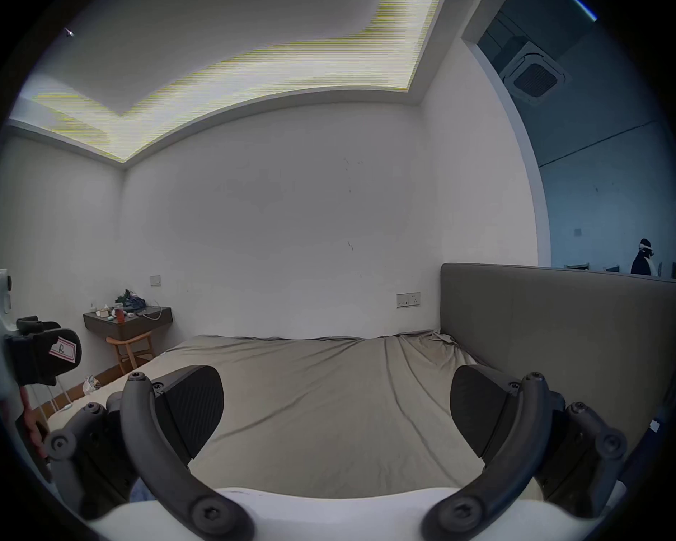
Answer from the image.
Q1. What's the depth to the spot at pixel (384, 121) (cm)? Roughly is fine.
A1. 132 cm

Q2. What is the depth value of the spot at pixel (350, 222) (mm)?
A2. 1370 mm

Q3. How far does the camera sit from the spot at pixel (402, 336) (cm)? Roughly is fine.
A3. 136 cm

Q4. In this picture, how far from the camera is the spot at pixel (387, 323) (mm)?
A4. 1407 mm

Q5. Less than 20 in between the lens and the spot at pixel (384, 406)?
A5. No

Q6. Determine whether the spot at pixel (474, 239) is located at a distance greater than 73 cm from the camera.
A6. Yes

